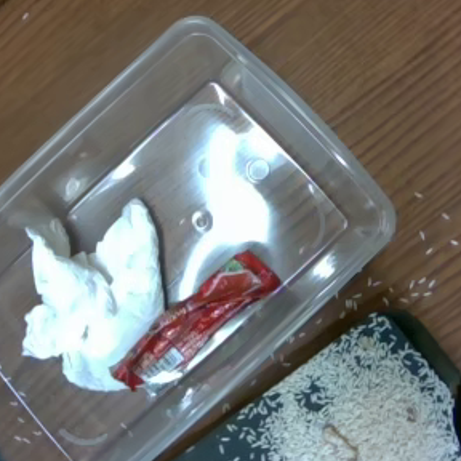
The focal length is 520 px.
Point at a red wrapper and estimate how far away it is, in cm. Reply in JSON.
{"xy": [244, 282], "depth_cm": 38.7}
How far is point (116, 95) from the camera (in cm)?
33.0
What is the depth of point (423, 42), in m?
0.415
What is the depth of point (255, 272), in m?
0.388
